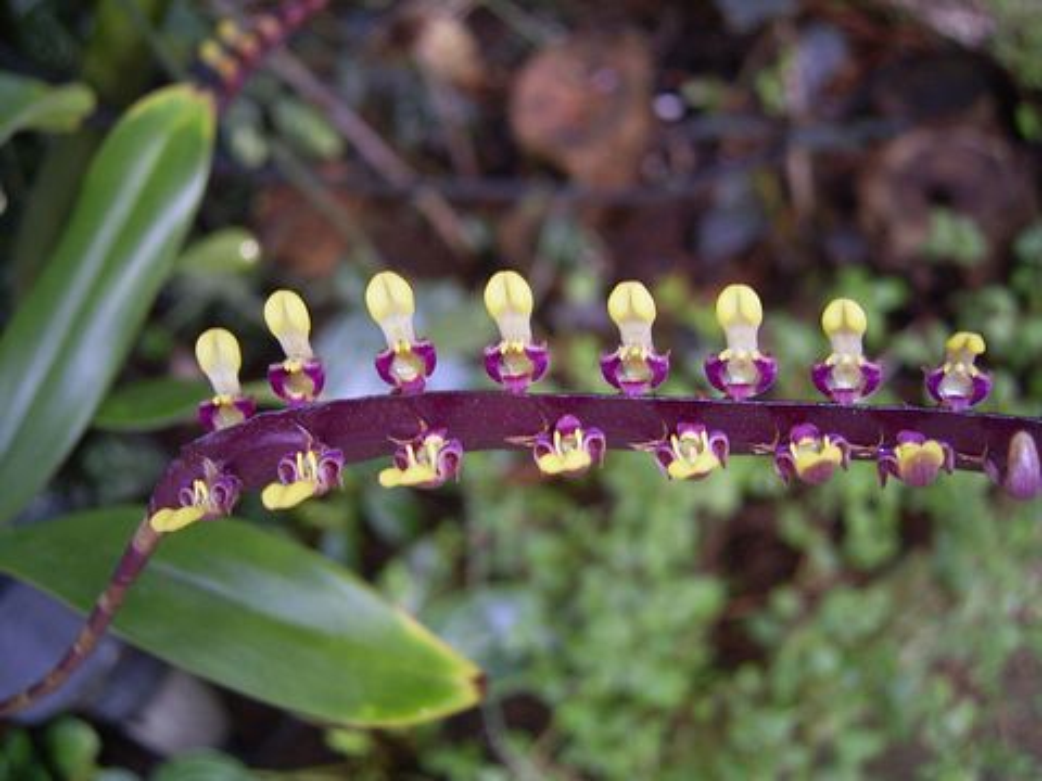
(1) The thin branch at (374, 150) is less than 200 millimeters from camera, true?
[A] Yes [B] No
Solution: B
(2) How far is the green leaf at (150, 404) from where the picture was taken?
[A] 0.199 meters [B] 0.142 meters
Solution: A
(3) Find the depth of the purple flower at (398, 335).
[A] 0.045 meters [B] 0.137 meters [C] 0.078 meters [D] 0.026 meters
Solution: B
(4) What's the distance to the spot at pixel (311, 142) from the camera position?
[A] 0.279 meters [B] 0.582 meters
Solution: A
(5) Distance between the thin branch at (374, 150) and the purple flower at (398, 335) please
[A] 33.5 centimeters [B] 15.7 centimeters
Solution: B
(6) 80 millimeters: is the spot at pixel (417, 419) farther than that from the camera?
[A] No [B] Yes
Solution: B
